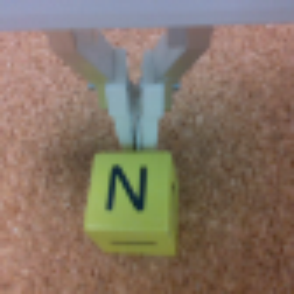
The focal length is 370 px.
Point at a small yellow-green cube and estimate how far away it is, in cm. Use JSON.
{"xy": [131, 208], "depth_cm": 14.4}
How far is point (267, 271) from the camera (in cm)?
15.7
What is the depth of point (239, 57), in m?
0.22
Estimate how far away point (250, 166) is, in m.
0.18
